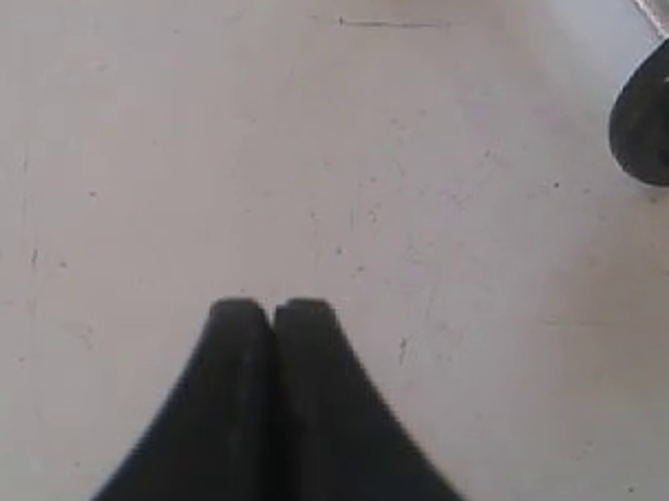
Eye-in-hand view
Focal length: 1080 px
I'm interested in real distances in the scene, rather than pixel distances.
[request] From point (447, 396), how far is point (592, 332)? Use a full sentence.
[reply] Between point (447, 396) and point (592, 332), the distance is 53 mm.
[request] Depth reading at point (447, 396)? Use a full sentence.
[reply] The range from the camera to point (447, 396) is 359 mm.
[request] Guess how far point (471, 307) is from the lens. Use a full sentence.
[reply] From the lens, point (471, 307) is about 373 mm away.
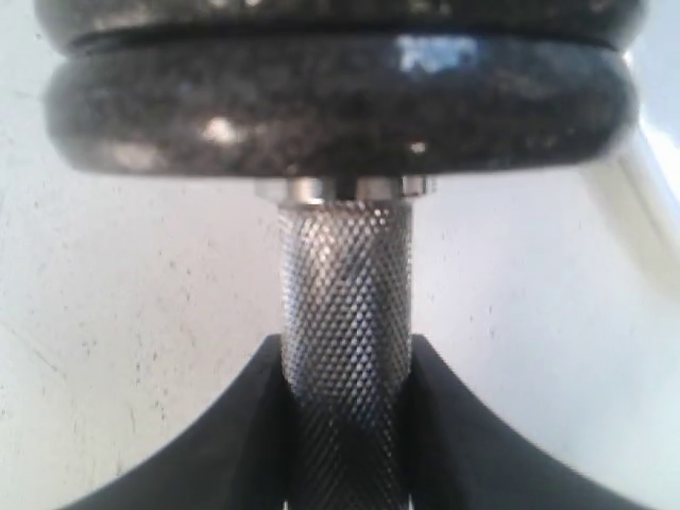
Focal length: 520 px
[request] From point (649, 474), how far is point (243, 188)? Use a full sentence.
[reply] Between point (649, 474) and point (243, 188), the distance is 199 mm.
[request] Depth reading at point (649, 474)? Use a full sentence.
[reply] The range from the camera to point (649, 474) is 215 mm.
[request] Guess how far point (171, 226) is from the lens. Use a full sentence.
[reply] From the lens, point (171, 226) is about 170 mm away.
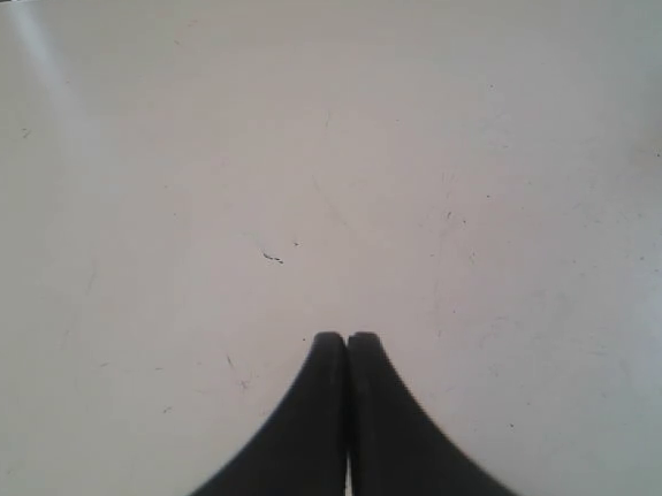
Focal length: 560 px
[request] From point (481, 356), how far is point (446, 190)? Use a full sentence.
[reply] Between point (481, 356) and point (446, 190), the distance is 126 mm.
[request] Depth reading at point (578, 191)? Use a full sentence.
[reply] The range from the camera to point (578, 191) is 347 mm.
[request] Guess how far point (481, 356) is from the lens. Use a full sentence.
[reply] From the lens, point (481, 356) is about 265 mm away.
